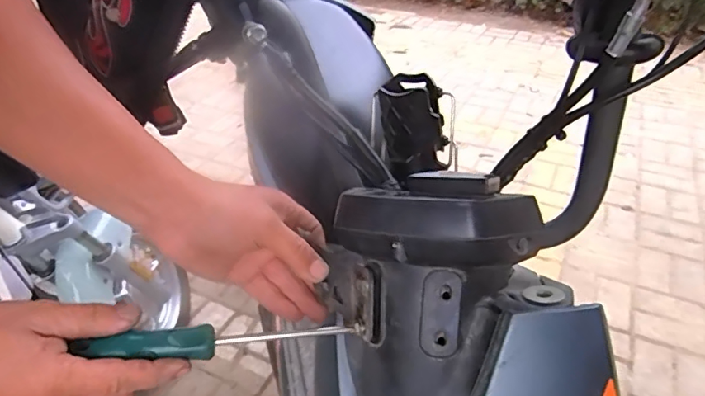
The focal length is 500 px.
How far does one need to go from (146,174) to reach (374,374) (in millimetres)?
214

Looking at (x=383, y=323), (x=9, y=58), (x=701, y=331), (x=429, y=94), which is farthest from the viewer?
(x=701, y=331)

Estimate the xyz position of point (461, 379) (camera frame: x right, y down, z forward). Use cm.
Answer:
(7.4, 12.3, 34.1)

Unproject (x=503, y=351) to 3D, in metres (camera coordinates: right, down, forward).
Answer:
(0.099, 0.101, 0.330)

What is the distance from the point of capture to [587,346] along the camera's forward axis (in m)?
0.34

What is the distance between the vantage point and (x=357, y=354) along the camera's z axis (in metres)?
0.38

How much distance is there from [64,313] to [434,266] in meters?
0.24

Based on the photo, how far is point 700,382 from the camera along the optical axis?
48.35 inches

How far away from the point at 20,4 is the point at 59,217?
74.5cm

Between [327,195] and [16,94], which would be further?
[327,195]

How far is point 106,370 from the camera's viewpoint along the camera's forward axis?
0.995 ft

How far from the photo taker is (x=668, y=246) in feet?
5.34

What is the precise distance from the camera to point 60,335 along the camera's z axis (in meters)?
0.31

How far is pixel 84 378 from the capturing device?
29.6 cm

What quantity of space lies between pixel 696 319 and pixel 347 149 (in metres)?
1.40

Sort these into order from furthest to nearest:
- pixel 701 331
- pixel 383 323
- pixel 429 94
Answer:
pixel 701 331
pixel 429 94
pixel 383 323

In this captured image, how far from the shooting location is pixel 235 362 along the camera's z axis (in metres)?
1.23

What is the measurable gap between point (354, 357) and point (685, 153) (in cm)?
229.9

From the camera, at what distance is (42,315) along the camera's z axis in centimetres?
30.7

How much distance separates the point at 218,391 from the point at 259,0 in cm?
97.6

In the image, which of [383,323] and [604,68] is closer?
[604,68]

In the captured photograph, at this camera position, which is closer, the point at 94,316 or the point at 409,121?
the point at 94,316

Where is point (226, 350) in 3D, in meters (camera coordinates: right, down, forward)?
(-0.313, 0.379, 1.250)
